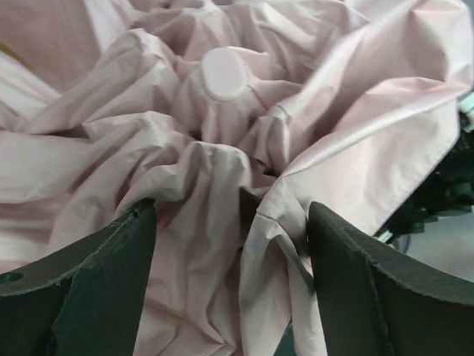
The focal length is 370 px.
Looking down the gripper's axis, how far ahead of the tips is the pink fabric at x=274, y=65? No need to be exact. 5 cm
How far does the pink fabric at x=274, y=65 sit to either side of the jaws? No need to be exact. right by 2 cm
